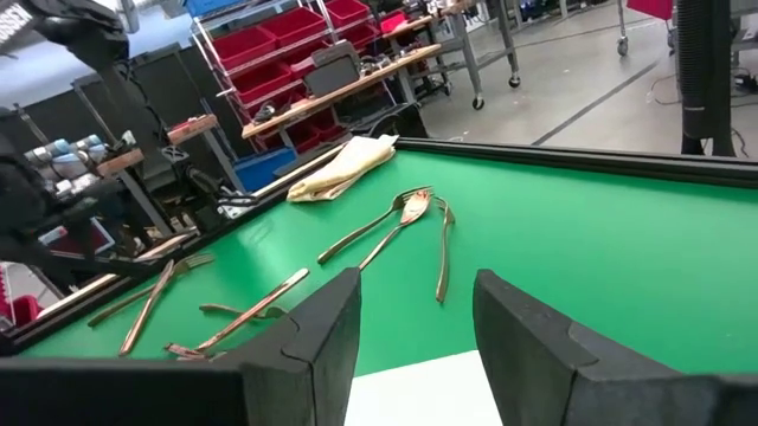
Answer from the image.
- In 3D, how far are the fingertips from the thin copper handle at (301,273)? Answer in mm. Just the number.
= 347
- Along the tool's pointing axis, how far past the tip is the silverware at (400,199)? Answer in mm. Just the number.
= 394
